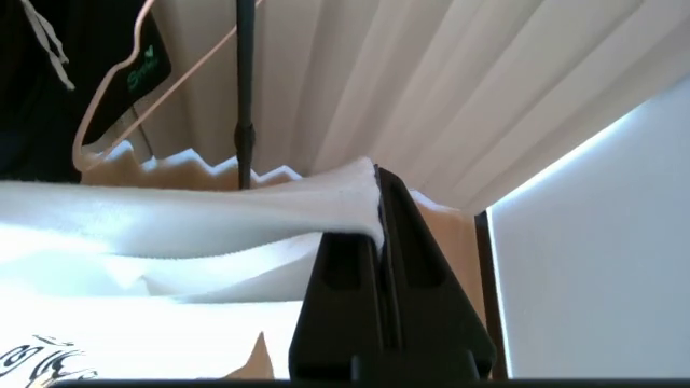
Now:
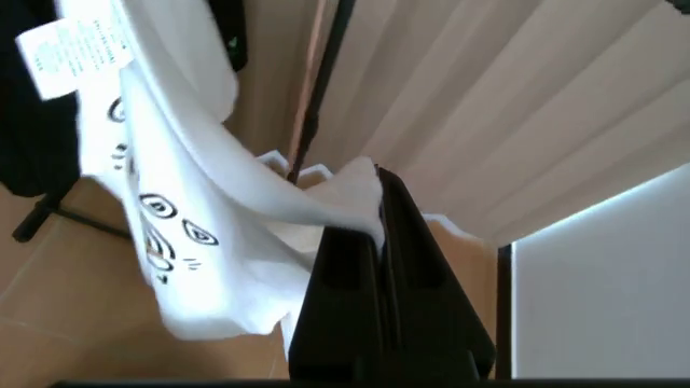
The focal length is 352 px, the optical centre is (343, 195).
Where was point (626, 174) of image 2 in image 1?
[584, 126]
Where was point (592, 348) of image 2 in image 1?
[574, 301]
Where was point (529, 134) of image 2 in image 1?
[484, 101]
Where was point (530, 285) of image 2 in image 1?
[510, 248]
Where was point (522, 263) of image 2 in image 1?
[499, 229]
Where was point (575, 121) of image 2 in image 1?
[525, 82]
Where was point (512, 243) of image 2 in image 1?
[487, 208]
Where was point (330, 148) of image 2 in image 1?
[290, 145]
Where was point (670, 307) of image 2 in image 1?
[638, 251]
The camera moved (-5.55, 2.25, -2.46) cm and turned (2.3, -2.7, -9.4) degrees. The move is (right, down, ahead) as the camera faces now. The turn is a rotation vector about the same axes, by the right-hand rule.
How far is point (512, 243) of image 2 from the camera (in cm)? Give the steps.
In image 1: (487, 208)
Lens distortion: small
With the camera's turn undone = (487, 208) rotated by (-2.3, 2.7, 9.4) degrees = (502, 248)
Disparity in x = 502 − 512 = -10 px
Pixels from centre = 502 − 343 = 159 px
Depth = (focal length × move right − pixels from centre × move ahead) ÷ disparity = (352 × (-5.55) − 159 × (-2.46)) ÷ (-10) = (-1953.6 − (-391.14)) ÷ (-10) = -1562.46 ÷ (-10) = 156.2 cm
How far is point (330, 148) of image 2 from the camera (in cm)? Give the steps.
In image 1: (290, 145)
Lens distortion: small
With the camera's turn undone = (290, 145) rotated by (-2.3, 2.7, 9.4) degrees = (315, 153)
Disparity in x = 315 − 330 = -15 px
Pixels from centre = 315 − 343 = -28 px
Depth = (focal length × move right − pixels from centre × move ahead) ÷ disparity = (352 × (-5.55) − (-28) × (-2.46)) ÷ (-15) = (-1953.6 − 68.88) ÷ (-15) = -2022.48 ÷ (-15) = 134.8 cm
